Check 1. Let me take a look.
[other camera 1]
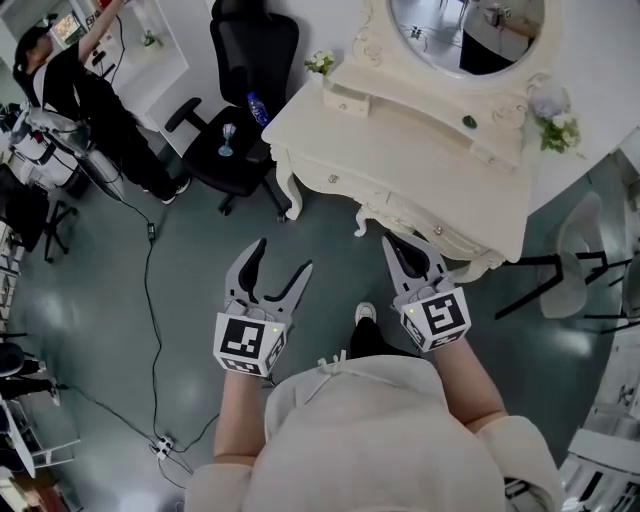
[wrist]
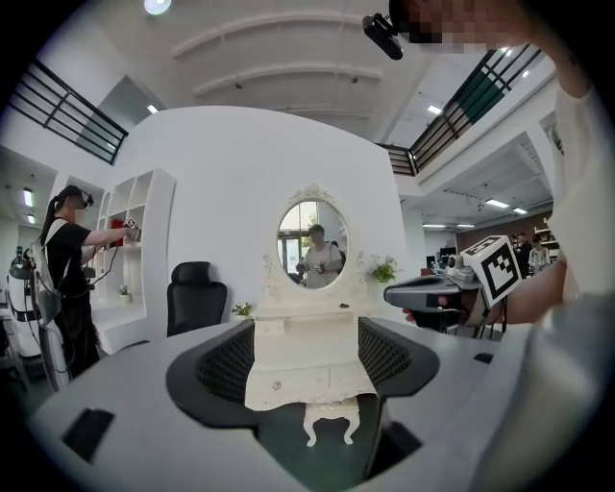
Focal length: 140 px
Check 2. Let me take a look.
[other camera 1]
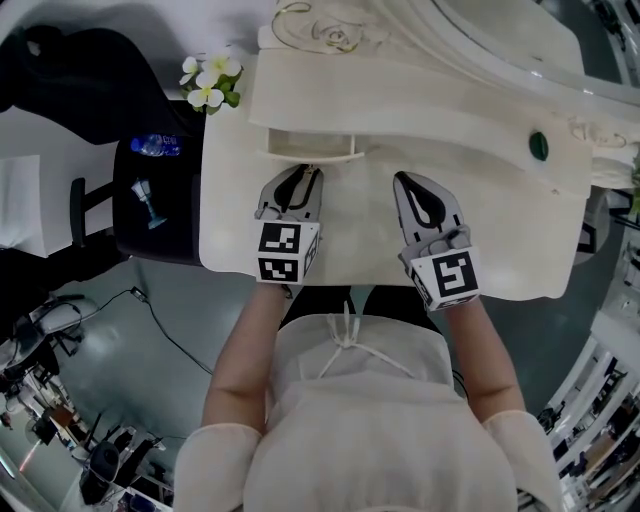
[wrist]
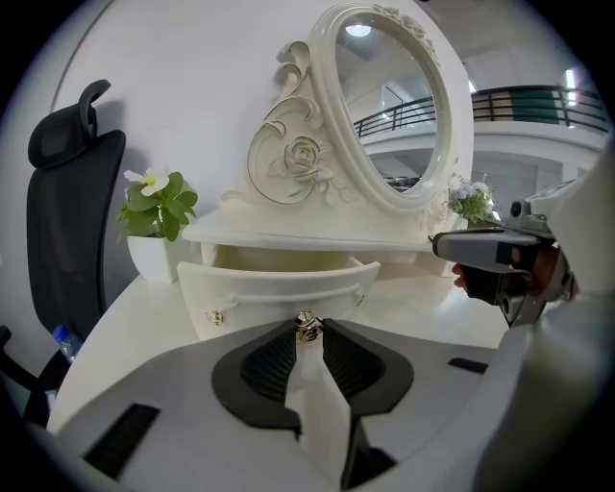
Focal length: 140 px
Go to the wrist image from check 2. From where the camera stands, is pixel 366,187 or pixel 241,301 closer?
Looks like pixel 241,301.
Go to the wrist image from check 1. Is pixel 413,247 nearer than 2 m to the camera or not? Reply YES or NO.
NO
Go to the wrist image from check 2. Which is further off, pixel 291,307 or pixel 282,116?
Pixel 282,116 is the more distant one.
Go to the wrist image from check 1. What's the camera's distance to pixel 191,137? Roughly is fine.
The camera is 1.08 m from pixel 191,137.
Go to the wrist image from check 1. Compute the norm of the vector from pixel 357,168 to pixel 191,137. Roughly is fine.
Roughly 1.71 m in a straight line.
